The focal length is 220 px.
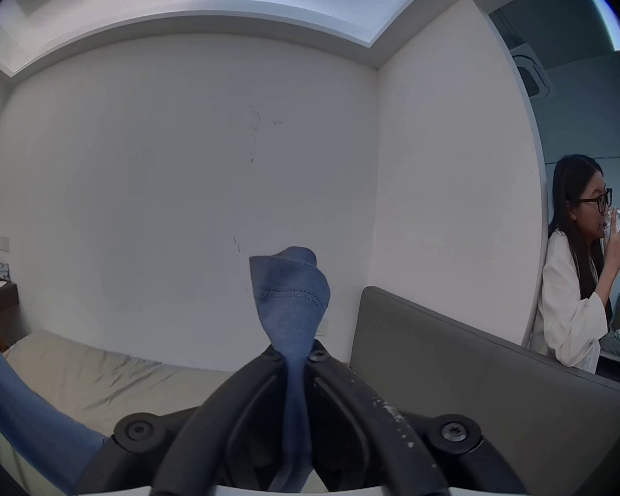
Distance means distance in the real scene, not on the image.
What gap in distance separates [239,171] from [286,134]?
11.74 inches

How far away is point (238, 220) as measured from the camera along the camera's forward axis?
0.944 meters

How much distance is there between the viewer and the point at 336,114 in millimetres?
1040

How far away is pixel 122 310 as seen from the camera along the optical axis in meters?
0.787

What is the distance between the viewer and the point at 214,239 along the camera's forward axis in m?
0.918

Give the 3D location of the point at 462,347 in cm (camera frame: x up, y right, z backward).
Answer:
(-28.8, 44.4, -49.6)

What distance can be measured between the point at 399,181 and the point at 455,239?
1.405ft

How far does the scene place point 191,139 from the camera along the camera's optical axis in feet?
2.758

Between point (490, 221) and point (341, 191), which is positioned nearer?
point (490, 221)

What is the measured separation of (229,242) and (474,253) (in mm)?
955

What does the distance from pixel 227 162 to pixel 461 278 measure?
1.045m

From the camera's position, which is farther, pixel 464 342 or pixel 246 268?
pixel 246 268

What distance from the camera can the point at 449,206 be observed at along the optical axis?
676 mm

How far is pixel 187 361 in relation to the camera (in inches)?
35.41

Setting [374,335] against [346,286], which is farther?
[346,286]

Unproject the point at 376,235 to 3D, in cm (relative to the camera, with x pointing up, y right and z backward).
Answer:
(6.6, 34.8, -111.9)

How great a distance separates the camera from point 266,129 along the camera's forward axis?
0.943m

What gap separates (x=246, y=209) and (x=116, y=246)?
0.676 meters

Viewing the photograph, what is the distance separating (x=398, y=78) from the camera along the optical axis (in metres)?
0.919

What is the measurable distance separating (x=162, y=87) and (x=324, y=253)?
1229mm

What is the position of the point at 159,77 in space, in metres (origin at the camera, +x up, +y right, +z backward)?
(0.903, -0.786, -0.733)
